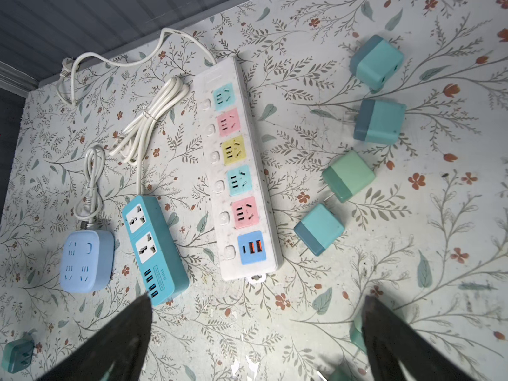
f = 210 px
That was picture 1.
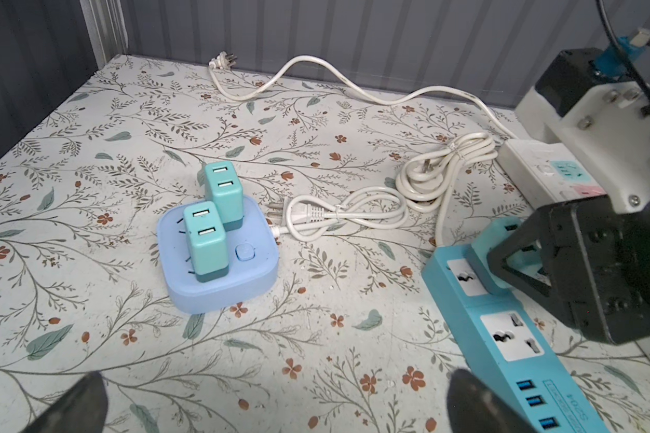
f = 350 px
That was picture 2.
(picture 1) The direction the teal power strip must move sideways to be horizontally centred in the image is right.
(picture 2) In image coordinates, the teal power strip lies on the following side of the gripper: right.
